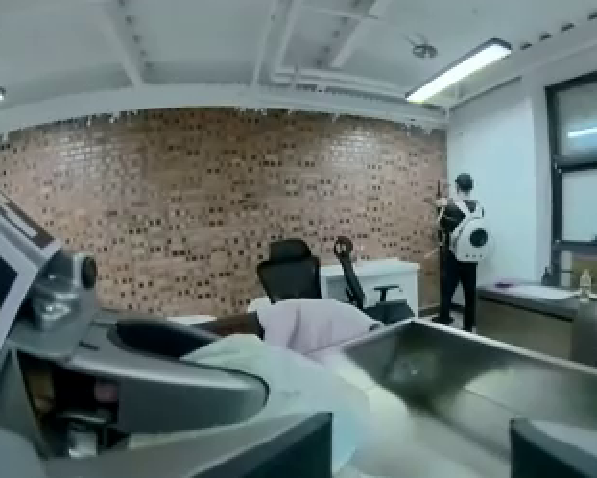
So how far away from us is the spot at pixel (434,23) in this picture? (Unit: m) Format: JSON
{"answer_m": 2.054}

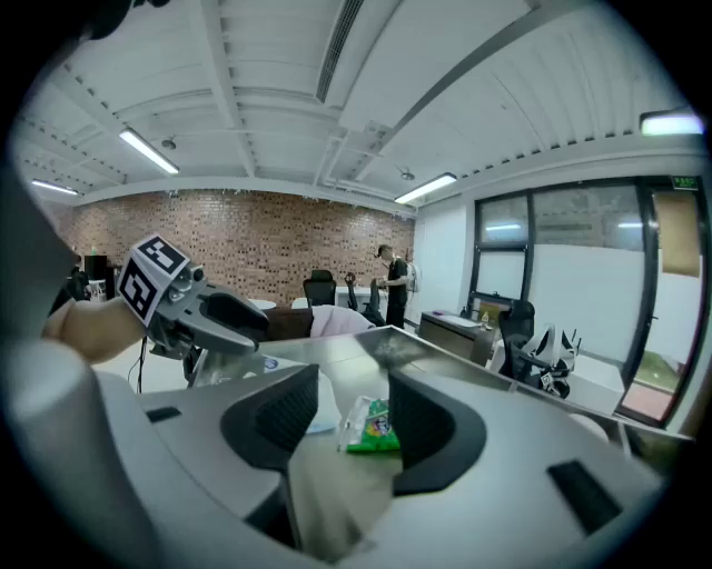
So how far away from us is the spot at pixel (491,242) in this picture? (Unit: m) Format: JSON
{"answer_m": 2.317}

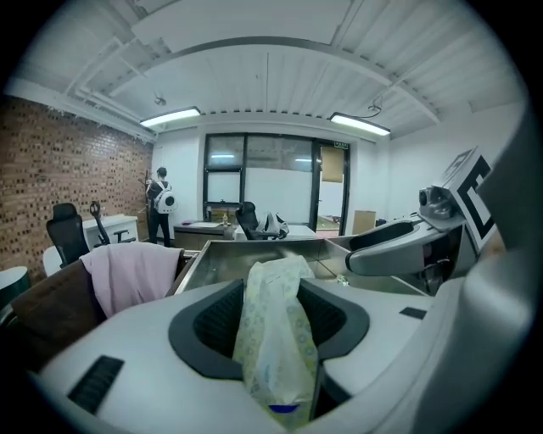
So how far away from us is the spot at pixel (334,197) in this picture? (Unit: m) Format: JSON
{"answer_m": 3.089}

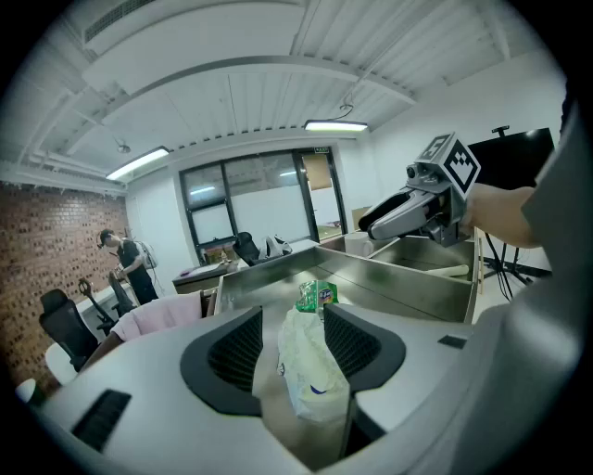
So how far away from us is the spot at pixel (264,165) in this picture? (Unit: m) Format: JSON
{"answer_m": 2.930}

